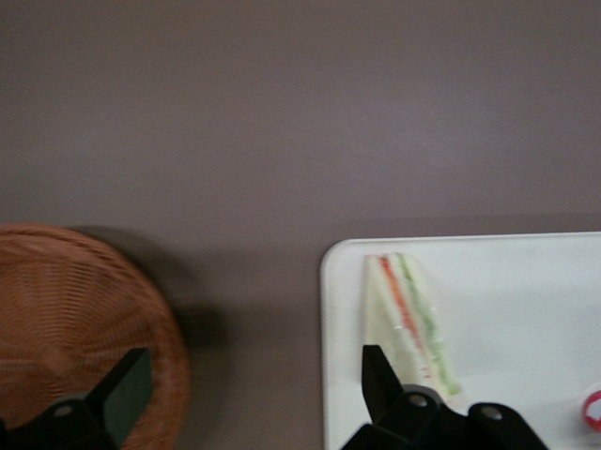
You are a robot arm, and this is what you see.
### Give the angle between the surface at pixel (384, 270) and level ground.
1 deg

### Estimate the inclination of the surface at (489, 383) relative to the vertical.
89 deg

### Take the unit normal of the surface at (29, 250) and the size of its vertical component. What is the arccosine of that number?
51 deg

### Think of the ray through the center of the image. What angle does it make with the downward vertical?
5 deg

